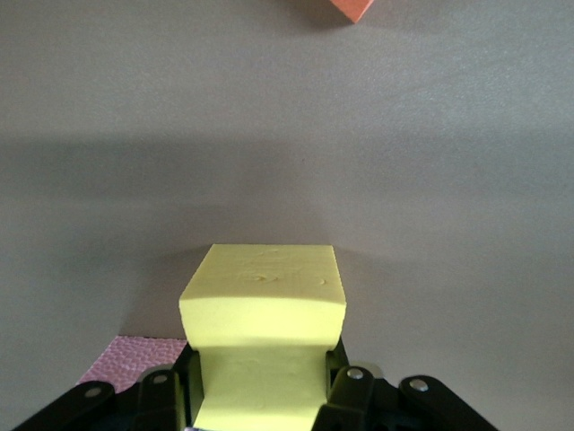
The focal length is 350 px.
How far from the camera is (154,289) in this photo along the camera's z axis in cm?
18.9

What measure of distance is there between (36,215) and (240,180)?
0.364ft

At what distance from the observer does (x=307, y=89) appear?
16.1cm

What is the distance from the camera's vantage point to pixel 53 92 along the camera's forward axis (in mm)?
165

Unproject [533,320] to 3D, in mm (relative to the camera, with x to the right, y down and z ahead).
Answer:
(134, 56, 188)

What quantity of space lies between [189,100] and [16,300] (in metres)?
0.151

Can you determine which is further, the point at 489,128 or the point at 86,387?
the point at 489,128

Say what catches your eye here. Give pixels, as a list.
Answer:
- orange cube (352, 8)

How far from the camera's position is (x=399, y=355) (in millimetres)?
196

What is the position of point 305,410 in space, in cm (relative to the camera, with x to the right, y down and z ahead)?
(0.6, 7.7, 13.7)

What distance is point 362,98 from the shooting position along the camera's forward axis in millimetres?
161

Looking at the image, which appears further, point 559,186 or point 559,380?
point 559,380

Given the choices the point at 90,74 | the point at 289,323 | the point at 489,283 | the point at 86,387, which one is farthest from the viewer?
the point at 489,283

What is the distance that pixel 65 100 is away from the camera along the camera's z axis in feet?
0.543

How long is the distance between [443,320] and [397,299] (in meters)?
0.029

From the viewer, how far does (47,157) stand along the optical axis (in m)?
0.173

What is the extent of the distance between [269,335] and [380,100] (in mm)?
115

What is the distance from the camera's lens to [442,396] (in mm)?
101
